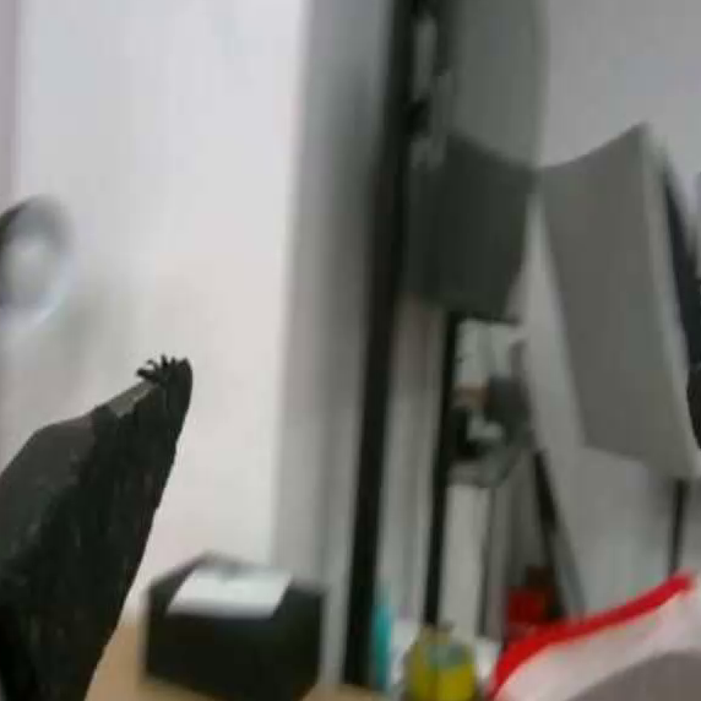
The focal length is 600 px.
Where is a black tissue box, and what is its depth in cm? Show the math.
Position in the image: (254, 663)
Endpoints: (148, 603), (318, 663)
Size in pixels = sqrt((318 - 148)^2 + (663 - 603)^2) = 180 px
True size: about 22.3 cm
Depth = focal length * true size / size in pixels = 600 * 22.3 / 180 = 74.3 cm
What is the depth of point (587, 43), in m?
2.74
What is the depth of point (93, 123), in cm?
90.8
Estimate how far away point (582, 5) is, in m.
2.75
